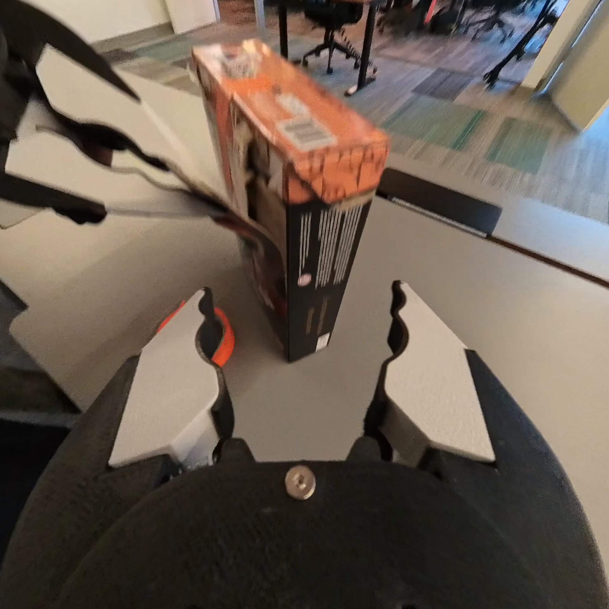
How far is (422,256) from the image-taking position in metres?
0.44

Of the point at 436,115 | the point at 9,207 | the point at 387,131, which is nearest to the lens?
the point at 9,207

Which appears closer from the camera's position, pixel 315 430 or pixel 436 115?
pixel 315 430

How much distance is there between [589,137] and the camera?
223.4 cm

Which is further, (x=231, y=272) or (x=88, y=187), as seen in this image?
(x=231, y=272)

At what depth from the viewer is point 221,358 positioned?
0.33 metres

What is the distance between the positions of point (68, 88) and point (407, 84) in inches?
149.96

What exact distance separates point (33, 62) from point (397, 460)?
22.8 cm

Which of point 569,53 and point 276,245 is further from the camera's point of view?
point 569,53

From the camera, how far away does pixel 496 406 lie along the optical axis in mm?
69

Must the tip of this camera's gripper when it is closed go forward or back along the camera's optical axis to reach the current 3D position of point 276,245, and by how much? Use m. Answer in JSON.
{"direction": "forward", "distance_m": 0.032}

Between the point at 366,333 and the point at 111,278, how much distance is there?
0.41 meters

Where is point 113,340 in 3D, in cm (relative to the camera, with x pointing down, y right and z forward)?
(5.0, -26.4, 35.2)

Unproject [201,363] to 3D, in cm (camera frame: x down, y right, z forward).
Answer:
(1.9, -3.3, 8.2)

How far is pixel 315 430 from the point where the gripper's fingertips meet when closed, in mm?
214

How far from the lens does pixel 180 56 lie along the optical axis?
328.9cm

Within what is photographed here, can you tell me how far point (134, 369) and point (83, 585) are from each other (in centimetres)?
5.1

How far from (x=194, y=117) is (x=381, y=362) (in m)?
0.92

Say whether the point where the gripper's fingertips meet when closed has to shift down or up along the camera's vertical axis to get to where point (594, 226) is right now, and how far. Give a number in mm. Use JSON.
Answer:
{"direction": "up", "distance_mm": 135}

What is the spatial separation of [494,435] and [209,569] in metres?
0.07

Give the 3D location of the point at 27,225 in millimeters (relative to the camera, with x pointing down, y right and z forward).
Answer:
(-166, -580, 534)

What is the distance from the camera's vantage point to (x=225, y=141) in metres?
0.19

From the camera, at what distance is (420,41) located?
368.5 cm

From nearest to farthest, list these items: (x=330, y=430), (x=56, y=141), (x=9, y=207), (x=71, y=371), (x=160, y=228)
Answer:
(x=56, y=141) → (x=330, y=430) → (x=71, y=371) → (x=160, y=228) → (x=9, y=207)

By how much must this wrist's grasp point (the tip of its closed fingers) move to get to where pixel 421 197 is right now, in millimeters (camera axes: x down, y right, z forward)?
(-210, 245, 377)

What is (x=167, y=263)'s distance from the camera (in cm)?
42.9

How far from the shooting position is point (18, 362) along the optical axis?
3.556ft
